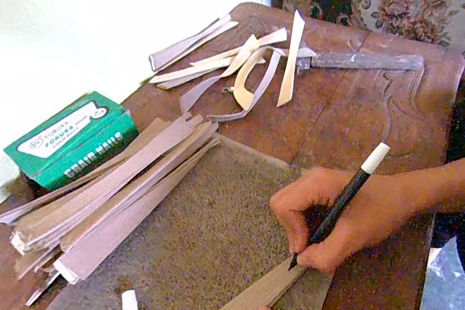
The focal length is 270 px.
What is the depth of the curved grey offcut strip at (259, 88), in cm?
40.9
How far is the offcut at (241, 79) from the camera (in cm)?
42.8
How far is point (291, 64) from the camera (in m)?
0.425
